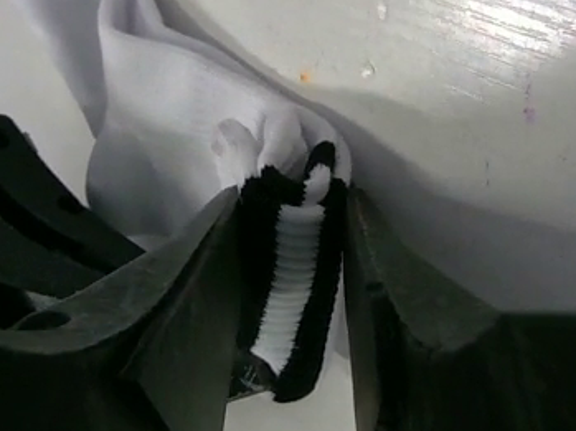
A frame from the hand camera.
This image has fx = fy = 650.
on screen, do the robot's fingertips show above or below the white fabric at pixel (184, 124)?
Below

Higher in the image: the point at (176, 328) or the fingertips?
The fingertips

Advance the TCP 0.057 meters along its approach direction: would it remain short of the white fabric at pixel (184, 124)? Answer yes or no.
No

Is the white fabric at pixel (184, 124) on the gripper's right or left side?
Left

